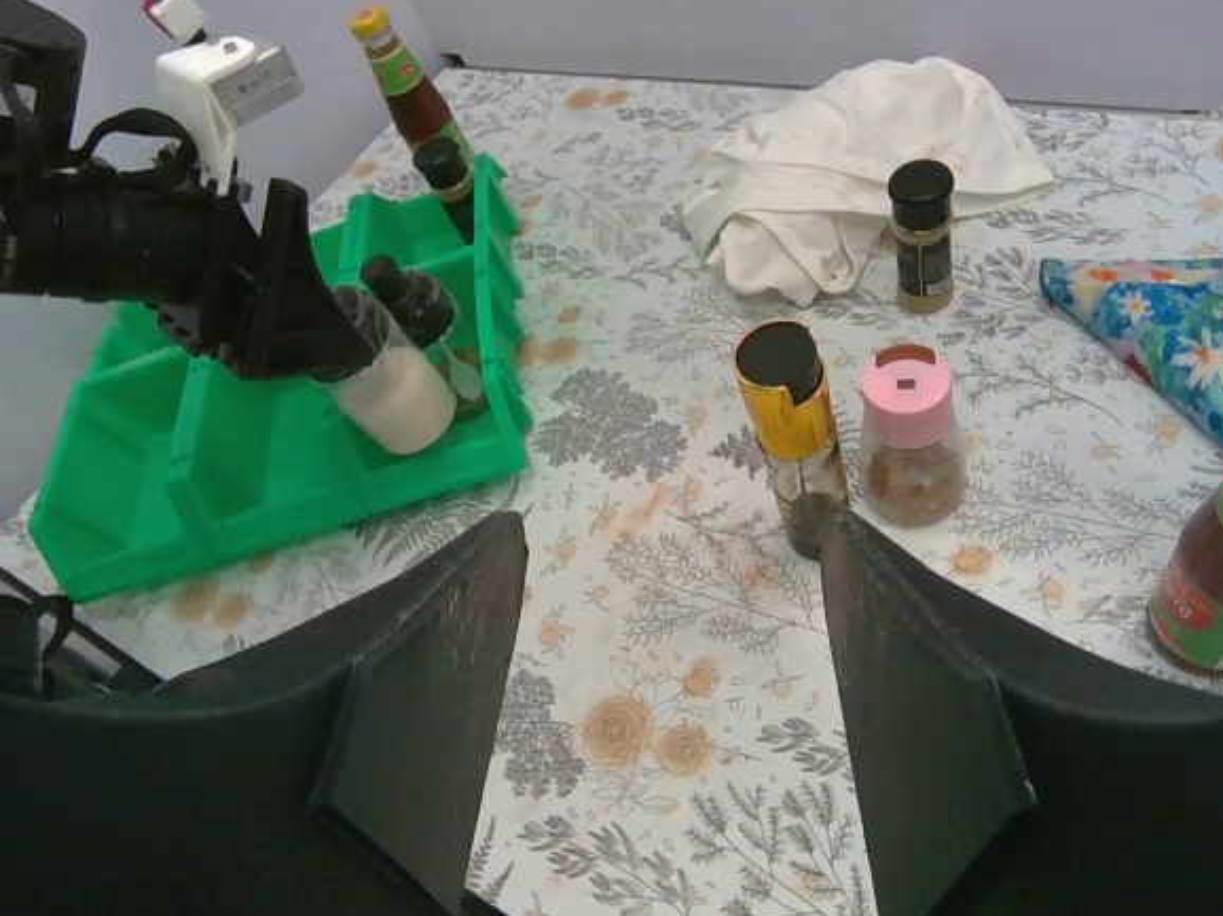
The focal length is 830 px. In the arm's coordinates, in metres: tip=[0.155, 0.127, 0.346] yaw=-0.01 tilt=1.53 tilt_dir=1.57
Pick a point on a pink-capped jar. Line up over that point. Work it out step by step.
Pink-capped jar: at (910, 434)
Spot straight below the gripper: (856, 863)
Offset right in the picture ≈ 0.060 m
Offset up in the picture ≈ 0.186 m
Picture right, in the arm's axes = (cos(yaw), sin(yaw)) = (cos(-0.01), sin(-0.01)) = (1.000, -0.010)
Picture up, in the arm's axes = (-sin(yaw), cos(yaw)) = (0.010, 1.000)
Move = offset right · picture right + offset up · picture up = 0.060 · (1.000, -0.010) + 0.186 · (0.010, 1.000) = (0.062, 0.185) m
Target = tip + move = (0.155, 0.127) + (0.062, 0.185) = (0.217, 0.312) m
Distance to move = √(0.062² + 0.185²) = 0.195 m
Already lined up (within 0.02 m)? 0.195 ≥ 0.02, so no
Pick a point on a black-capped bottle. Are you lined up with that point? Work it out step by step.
Black-capped bottle: at (923, 182)
Spot straight below the gripper: (856, 863)
Offset right in the picture ≈ 0.097 m
Offset up in the picture ≈ 0.362 m
Picture right, in the arm's axes = (cos(yaw), sin(yaw)) = (cos(-0.01), sin(-0.01)) = (1.000, -0.010)
Picture up, in the arm's axes = (-sin(yaw), cos(yaw)) = (0.010, 1.000)
Move = offset right · picture right + offset up · picture up = 0.097 · (1.000, -0.010) + 0.362 · (0.010, 1.000) = (0.101, 0.361) m
Target = tip + move = (0.155, 0.127) + (0.101, 0.361) = (0.256, 0.488) m
Distance to move = √(0.101² + 0.361²) = 0.375 m
Lined up (within 0.02 m)? 0.375 ≥ 0.02, so no
